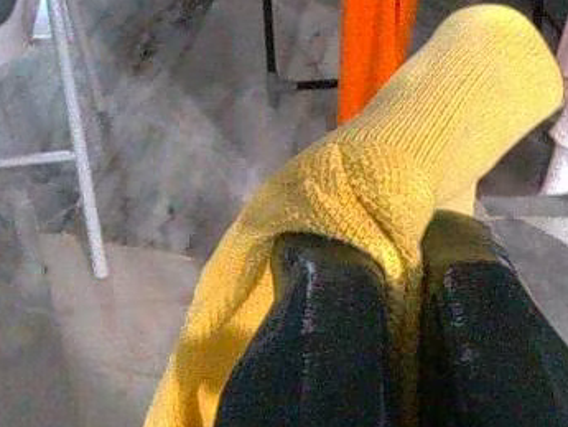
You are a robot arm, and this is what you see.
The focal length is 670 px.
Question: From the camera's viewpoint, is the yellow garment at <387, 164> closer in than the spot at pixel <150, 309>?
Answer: yes

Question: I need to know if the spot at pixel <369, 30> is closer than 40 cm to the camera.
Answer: no

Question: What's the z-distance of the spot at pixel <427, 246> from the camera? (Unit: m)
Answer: 0.079 m

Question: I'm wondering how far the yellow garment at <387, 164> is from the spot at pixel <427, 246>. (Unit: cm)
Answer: 1.1 cm

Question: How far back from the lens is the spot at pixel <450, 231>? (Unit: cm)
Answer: 8.4 cm

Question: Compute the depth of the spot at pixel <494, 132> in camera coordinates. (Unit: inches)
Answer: 3.7 in

